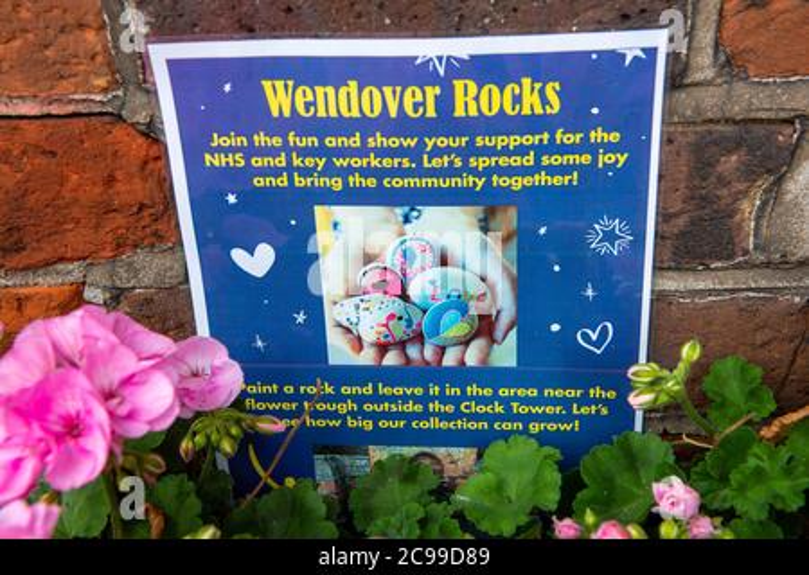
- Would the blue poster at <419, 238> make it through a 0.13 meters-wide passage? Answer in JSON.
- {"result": false}
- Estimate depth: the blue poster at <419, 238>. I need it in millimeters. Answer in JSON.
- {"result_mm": 651}
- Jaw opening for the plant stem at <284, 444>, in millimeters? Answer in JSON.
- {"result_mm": 4}
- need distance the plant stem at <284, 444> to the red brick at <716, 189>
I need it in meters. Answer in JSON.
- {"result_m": 0.232}
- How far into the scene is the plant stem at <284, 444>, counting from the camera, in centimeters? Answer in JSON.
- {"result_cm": 69.1}
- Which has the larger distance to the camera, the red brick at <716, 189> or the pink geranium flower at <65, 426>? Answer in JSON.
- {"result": "red brick"}
